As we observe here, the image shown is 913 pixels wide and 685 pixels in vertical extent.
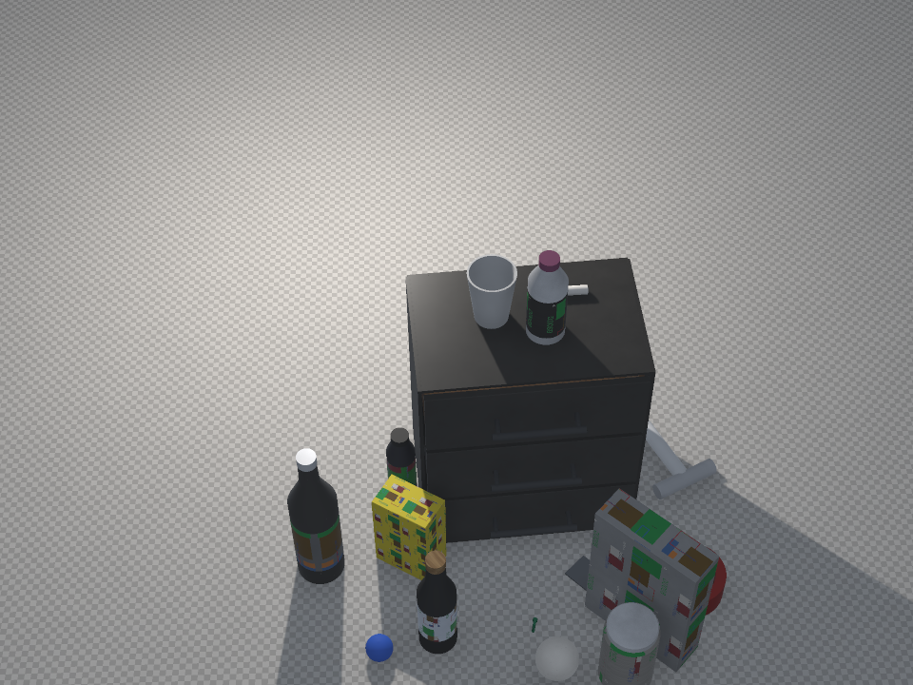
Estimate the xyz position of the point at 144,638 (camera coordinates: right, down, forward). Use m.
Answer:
(-0.487, 0.462, 2.422)

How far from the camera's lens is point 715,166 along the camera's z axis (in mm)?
3071

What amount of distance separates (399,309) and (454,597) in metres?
0.702

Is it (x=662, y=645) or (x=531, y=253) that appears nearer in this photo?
(x=662, y=645)

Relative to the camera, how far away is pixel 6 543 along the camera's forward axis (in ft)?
8.312

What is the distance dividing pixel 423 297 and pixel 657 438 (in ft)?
1.772

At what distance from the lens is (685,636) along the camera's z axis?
2.298 m

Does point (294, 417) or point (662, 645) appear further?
point (294, 417)

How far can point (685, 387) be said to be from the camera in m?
2.725

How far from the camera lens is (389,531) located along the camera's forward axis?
2.421 meters

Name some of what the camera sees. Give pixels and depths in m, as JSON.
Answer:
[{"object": "box", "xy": [650, 573], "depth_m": 2.240}]

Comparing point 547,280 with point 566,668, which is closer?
point 547,280

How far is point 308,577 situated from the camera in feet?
8.119

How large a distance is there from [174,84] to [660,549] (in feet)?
5.211

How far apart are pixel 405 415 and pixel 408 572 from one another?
1.039 feet

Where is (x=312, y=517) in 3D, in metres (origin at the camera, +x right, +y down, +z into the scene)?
(-0.217, 0.262, 2.334)

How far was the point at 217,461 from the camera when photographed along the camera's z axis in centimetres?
263.2

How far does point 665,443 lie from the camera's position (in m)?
2.620
